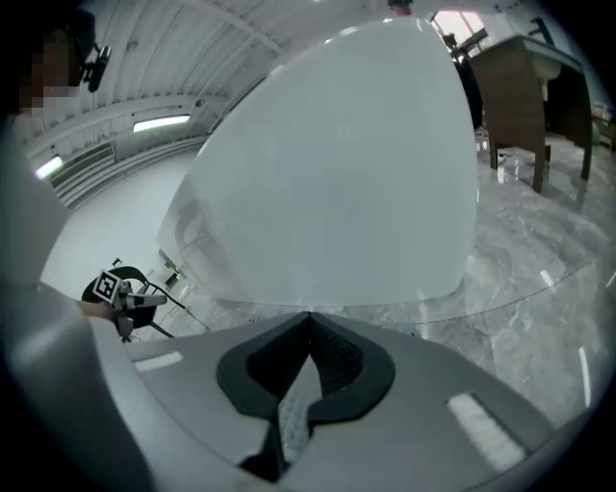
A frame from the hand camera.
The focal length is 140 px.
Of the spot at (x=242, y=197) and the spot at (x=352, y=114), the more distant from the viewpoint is the spot at (x=242, y=197).
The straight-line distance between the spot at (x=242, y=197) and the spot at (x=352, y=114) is 10.4 in.
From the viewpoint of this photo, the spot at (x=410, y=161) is 7.1 in away.
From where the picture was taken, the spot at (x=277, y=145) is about 8.3 in away.
